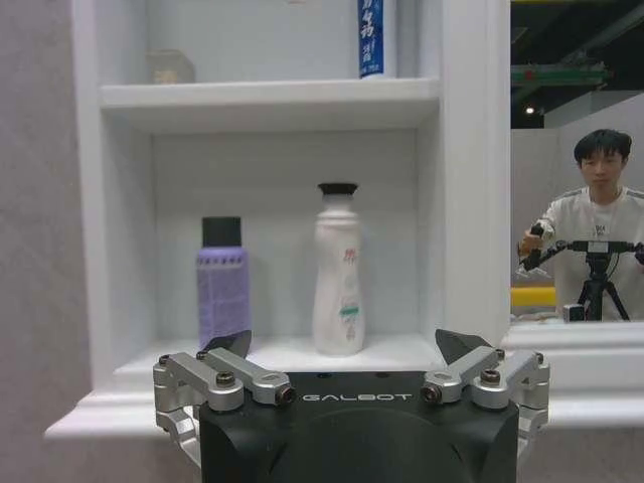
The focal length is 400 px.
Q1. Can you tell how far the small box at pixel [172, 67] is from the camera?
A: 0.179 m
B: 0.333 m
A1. B: 0.333 m

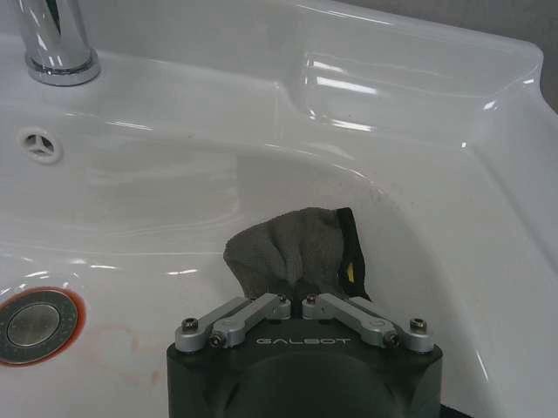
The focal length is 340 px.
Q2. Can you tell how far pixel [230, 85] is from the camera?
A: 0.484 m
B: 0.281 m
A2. B: 0.281 m

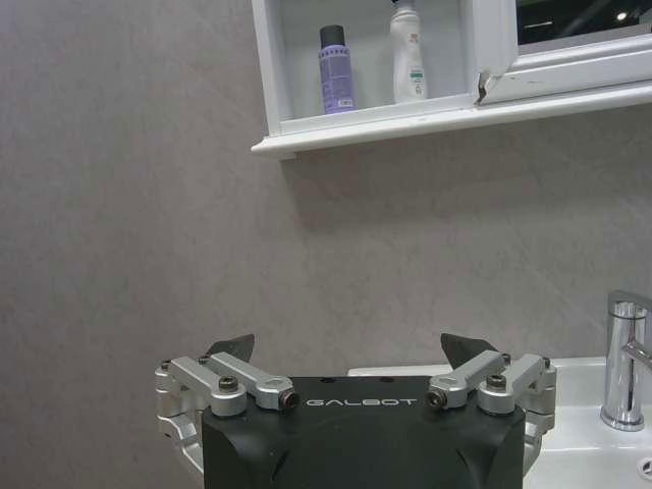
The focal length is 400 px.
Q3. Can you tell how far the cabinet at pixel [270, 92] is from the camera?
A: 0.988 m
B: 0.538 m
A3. B: 0.538 m

